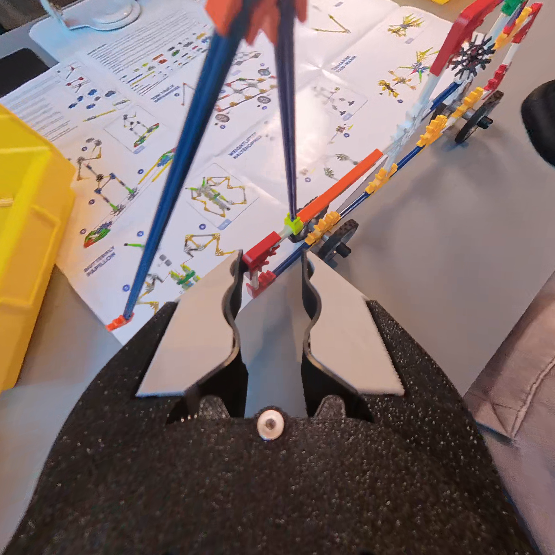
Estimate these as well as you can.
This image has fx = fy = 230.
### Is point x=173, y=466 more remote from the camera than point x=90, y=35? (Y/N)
N

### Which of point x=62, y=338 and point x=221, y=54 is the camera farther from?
Point x=62, y=338

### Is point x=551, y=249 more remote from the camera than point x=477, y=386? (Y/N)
Y

